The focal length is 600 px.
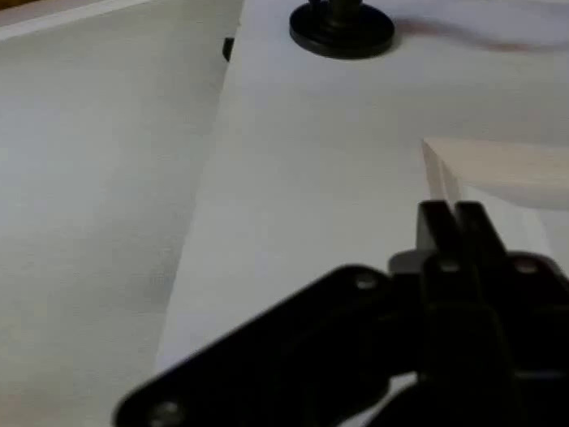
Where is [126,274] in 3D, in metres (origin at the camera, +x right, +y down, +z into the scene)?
(-0.169, 0.066, 0.670)

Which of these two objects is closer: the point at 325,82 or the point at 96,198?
the point at 325,82

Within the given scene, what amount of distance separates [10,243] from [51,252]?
77 mm

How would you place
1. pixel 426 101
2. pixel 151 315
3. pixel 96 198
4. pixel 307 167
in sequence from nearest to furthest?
pixel 307 167
pixel 426 101
pixel 151 315
pixel 96 198

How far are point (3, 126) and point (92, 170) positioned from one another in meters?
0.281

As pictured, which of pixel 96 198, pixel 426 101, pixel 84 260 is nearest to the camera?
pixel 426 101

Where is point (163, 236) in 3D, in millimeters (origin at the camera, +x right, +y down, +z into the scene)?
(-136, 26, 698)

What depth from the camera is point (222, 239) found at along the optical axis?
25.8cm

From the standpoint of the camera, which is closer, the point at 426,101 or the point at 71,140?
the point at 426,101

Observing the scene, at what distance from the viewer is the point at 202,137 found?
82.7 centimetres

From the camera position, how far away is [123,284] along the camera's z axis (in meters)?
0.658

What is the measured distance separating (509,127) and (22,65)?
3.667 ft

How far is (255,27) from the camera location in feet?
1.263

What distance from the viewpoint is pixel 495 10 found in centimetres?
41.0

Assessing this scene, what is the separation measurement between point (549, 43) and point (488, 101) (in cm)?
9.2

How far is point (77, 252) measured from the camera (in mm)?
725

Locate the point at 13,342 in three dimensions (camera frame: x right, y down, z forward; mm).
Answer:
(-274, 131, 646)

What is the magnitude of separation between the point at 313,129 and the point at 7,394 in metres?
0.449

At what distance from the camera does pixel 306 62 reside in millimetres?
355

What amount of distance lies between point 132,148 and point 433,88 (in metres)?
0.603

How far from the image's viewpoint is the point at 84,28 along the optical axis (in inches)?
49.73

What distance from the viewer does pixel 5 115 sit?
1058mm
